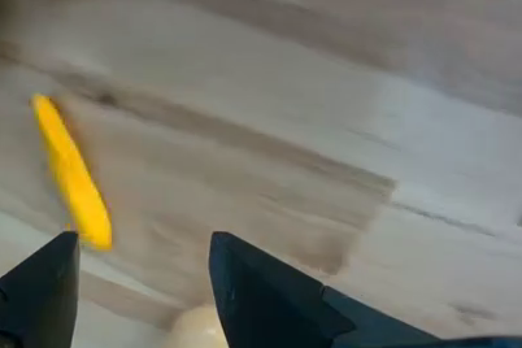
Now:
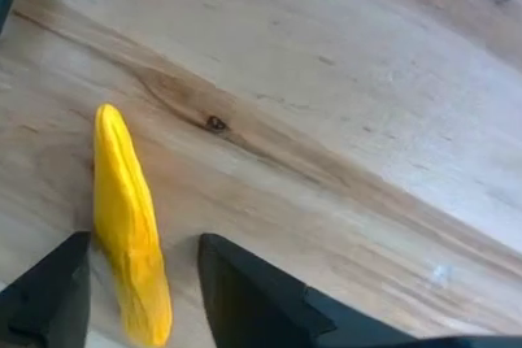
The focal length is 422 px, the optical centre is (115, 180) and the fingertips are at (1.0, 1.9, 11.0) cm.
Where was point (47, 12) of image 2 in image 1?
[1, 48]
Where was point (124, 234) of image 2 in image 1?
[69, 182]
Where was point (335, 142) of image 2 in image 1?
[183, 99]
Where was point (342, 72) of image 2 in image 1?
[176, 56]
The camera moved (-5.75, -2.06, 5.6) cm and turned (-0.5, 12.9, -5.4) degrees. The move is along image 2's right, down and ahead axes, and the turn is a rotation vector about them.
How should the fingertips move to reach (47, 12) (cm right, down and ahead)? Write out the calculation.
Same point in image 1: (1, 48)
Lens distortion: small
Without the rotation = (1, 48) rotated by (0.5, -12.9, 5.4) degrees = (-95, 16)
Parallax in x = -95 − 47 = -142 px
Pixels from centre = -95 − 115 = -210 px
Depth = (focal length × move right − pixels from centre × move ahead) / parallax = (422 × (-5.75) − (-210) × 5.6) / (-142) = (-2426.5 − (-1176)) / (-142) = -1250.5 / (-142) = 8.8 cm
Right of the camera = (x − centre x) × depth / focal length = (47 − 115) × 8.8 / 422 = -1.4 cm
Down from the camera = (y − centre y) × depth / focal length = (12 − 180) × 8.8 / 422 = -3.5 cm
From the fingertips = (right, down, depth) − fingertips = (-1.4, -3.5, 8.8) − (1.0, 1.9, 11.0) = (-2.4, -5.4, -2.2) cm
If I closed now, would that point be between the fingertips? no
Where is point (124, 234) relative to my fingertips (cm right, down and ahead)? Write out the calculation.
Same point in image 1: (69, 182)
Lens distortion: small
Without the rotation = (69, 182) rotated by (0.5, -12.9, 5.4) degrees = (-31, 169)
Parallax in x = -31 − 124 = -155 px
Pixels from centre = -31 − 115 = -146 px
Depth = (focal length × move right − pixels from centre × move ahead) / parallax = (422 × (-5.75) − (-146) × 5.6) / (-155) = (-2426.5 − (-817.6)) / (-155) = -1608.9 / (-155) = 10.4 cm
Right of the camera = (x − centre x) × depth / focal length = (124 − 115) × 10.4 / 422 = 0.2 cm
Down from the camera = (y − centre y) × depth / focal length = (234 − 180) × 10.4 / 422 = 1.3 cm
From the fingertips = (right, down, depth) − fingertips = (0.2, 1.3, 10.4) − (1.0, 1.9, 11.0) = (-0.8, -0.6, -0.6) cm
If I closed now, would that point be between the fingertips? yes
